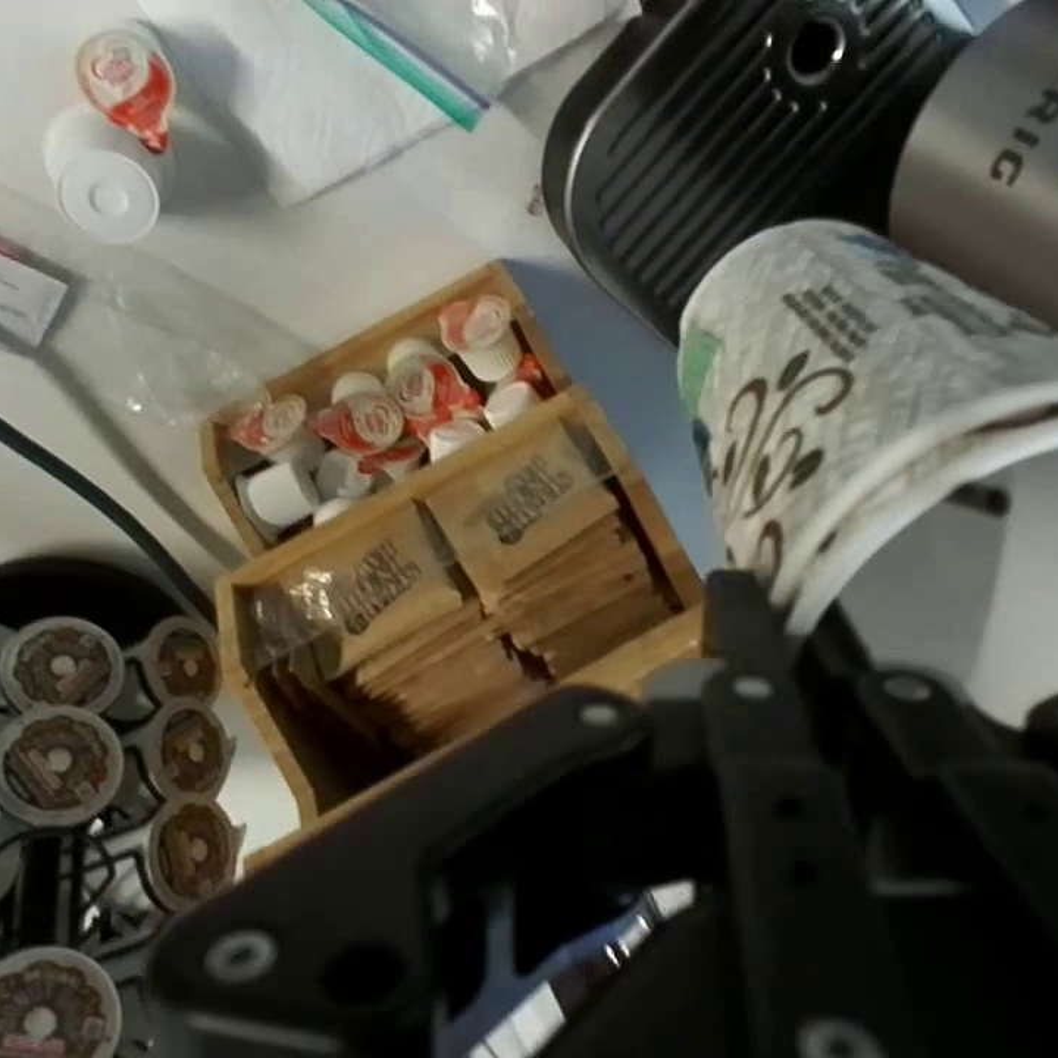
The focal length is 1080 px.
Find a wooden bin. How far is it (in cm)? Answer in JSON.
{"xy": [438, 575], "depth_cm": 41.1}
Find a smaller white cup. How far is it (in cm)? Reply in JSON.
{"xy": [275, 490], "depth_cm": 50.0}
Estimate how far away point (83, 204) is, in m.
0.41
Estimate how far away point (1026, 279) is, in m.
0.29
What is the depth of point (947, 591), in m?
0.22
